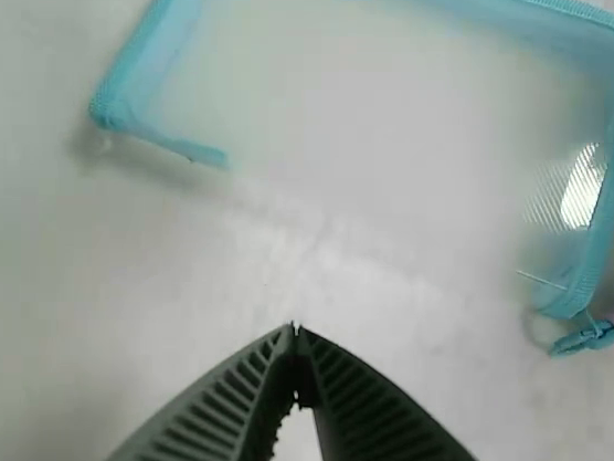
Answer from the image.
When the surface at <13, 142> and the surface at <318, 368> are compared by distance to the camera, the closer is the surface at <318, 368>.
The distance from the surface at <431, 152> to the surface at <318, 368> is 147 mm.
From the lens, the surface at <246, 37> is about 246 mm away.
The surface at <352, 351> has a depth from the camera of 221 mm.
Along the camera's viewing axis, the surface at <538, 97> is 229 mm out.
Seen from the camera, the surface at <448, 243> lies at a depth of 224 mm.
